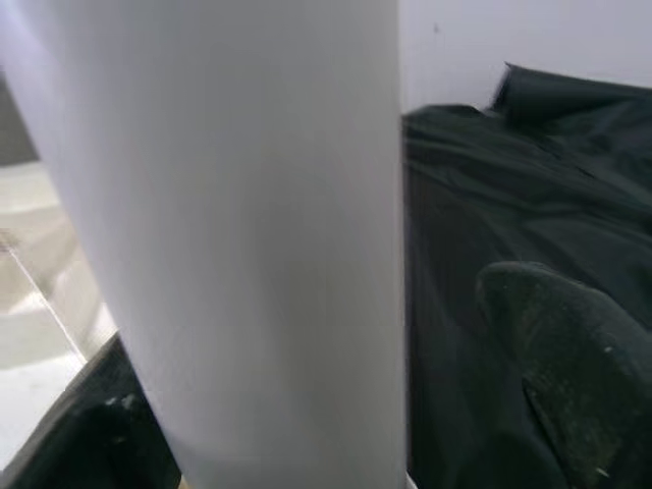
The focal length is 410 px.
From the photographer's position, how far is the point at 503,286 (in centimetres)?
8.8

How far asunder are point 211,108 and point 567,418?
0.238 ft

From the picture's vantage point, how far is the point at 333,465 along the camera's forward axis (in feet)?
0.213

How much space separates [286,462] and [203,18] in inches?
2.45

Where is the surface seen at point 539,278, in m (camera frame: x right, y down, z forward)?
(0.041, 0.008, 0.079)

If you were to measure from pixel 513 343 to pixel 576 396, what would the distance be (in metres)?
0.018

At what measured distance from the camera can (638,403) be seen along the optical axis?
5.6cm

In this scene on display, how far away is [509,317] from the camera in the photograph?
0.282 ft

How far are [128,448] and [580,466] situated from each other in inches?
2.75

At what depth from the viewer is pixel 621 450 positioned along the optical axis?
0.057 m

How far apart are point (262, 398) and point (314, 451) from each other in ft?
0.041

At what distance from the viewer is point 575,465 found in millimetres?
65

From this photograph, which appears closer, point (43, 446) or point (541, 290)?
point (43, 446)

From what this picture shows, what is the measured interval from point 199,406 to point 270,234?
0.092 ft

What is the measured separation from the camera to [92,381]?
63 mm

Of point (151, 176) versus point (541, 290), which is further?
point (541, 290)

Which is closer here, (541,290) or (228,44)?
(228,44)

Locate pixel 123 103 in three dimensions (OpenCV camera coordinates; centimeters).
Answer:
(-2.5, -1.6, 5.0)

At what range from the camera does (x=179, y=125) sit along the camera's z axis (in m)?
0.051

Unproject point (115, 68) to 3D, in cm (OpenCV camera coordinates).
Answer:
(-2.5, -2.0, 4.8)

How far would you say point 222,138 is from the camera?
5.2 cm
